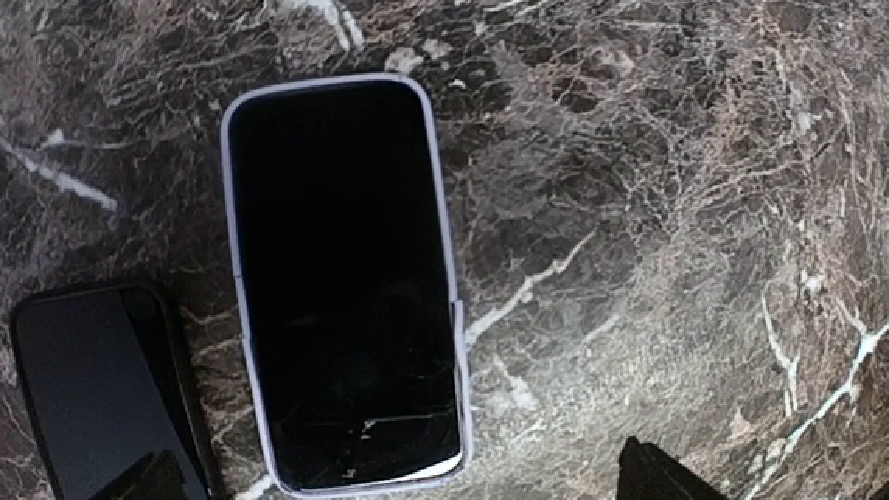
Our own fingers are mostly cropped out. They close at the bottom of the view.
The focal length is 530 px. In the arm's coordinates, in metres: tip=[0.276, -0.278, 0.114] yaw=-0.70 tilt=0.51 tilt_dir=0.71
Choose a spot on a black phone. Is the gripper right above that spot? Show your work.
Black phone: pixel (103, 368)
Spot straight below the gripper: (379, 381)
Offset right in the picture ≈ -0.106 m
Offset up in the picture ≈ 0.001 m
Picture right, in the arm's axes = (cos(yaw), sin(yaw)) = (cos(-0.70), sin(-0.70)) = (0.765, -0.644)
Picture up, in the arm's axes = (-sin(yaw), cos(yaw)) = (0.644, 0.765)
Move = offset right * picture right + offset up * picture up = -0.106 * (0.765, -0.644) + 0.001 * (0.644, 0.765) = (-0.080, 0.069) m
New position = tip + move = (0.276, -0.278) + (-0.080, 0.069) = (0.196, -0.209) m
Distance to move = sqrt((-0.080)^2 + 0.069^2) = 0.106 m
Lined up (within 0.02 m)? 0.106 >= 0.02, so no
